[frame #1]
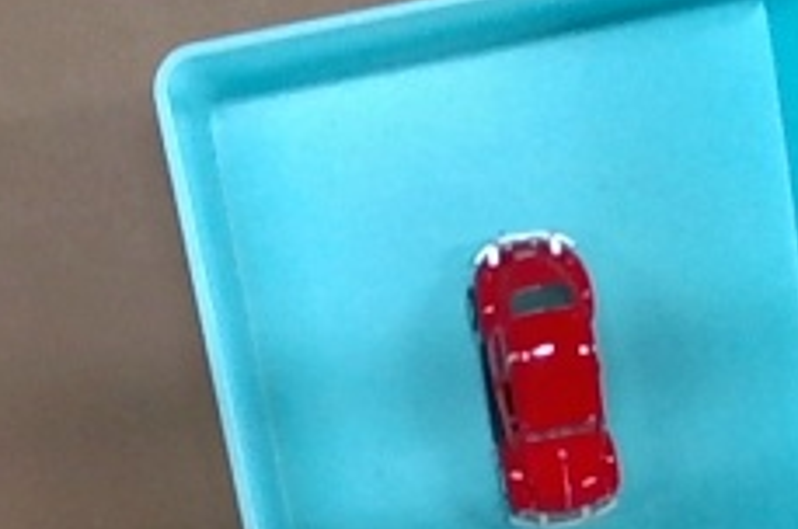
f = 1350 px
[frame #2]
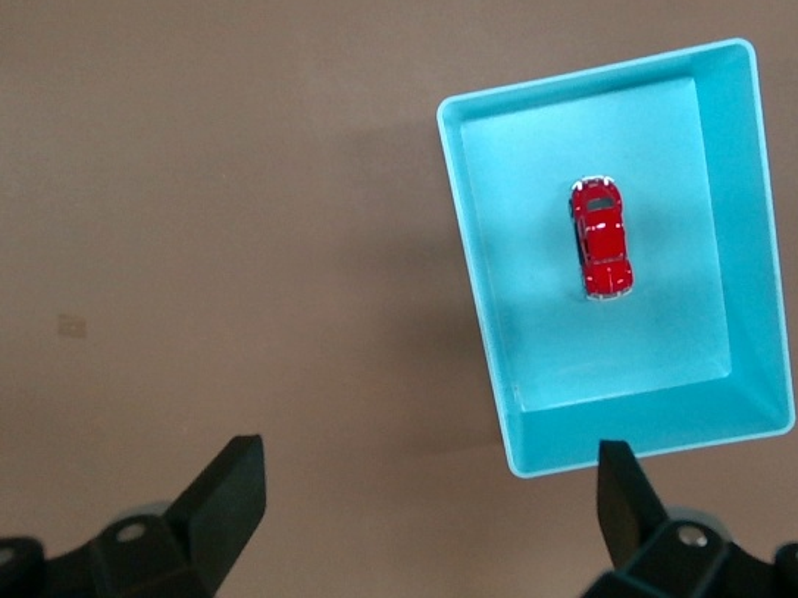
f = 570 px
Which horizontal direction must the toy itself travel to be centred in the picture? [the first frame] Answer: left
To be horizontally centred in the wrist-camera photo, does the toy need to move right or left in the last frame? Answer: left
